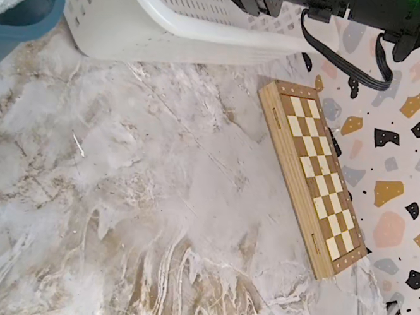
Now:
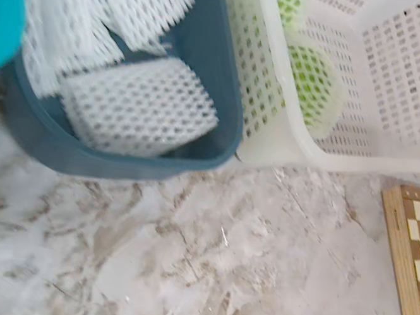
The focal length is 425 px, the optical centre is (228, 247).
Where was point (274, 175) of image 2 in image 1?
[131, 73]
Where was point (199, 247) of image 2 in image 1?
[46, 160]
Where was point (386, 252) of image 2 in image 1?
[272, 153]
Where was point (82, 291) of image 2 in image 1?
out of view
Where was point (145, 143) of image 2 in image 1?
out of view
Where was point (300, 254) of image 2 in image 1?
[179, 161]
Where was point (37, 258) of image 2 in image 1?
out of view
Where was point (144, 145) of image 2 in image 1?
out of view
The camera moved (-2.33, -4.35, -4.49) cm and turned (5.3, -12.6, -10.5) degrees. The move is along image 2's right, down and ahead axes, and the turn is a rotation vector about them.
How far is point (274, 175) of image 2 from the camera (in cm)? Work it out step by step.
Same point in image 1: (131, 73)
Lens distortion: small, but non-square pixels can throw off triangulation
Depth ~ 43.9 cm
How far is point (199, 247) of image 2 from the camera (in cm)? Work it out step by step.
Same point in image 1: (46, 160)
Lens distortion: small, but non-square pixels can throw off triangulation
Depth ~ 35.9 cm
